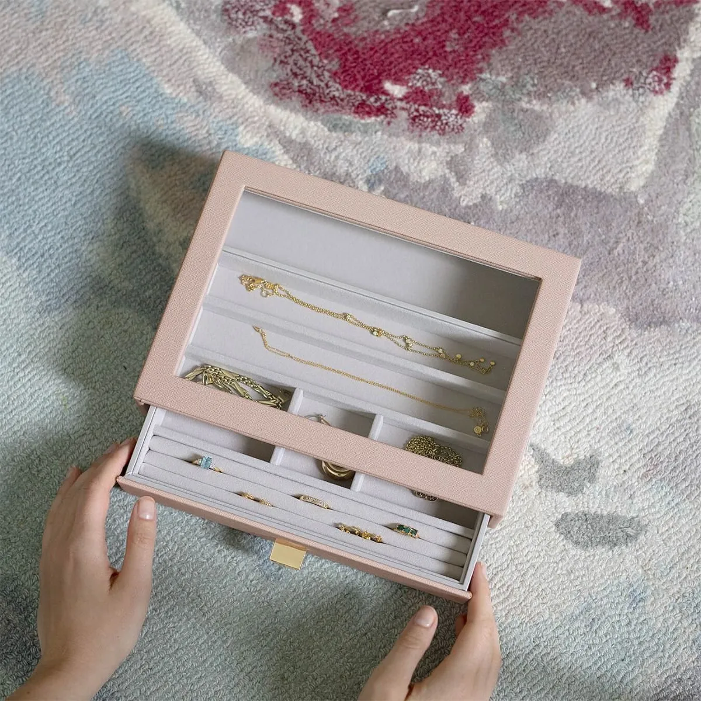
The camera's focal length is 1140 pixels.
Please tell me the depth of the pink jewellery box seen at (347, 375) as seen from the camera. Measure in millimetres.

Estimated at 775 millimetres.

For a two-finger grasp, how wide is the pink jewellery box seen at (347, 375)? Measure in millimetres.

I'd estimate 252 millimetres.

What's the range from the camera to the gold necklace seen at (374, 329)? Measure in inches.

About 31.0 inches.

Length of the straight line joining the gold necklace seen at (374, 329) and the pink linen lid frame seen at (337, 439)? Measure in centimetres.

Straight line: 9.8 centimetres.

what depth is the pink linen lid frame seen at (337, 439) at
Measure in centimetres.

Its depth is about 72.2 centimetres.

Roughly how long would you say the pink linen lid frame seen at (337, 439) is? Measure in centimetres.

Best guess, 24.3 centimetres.

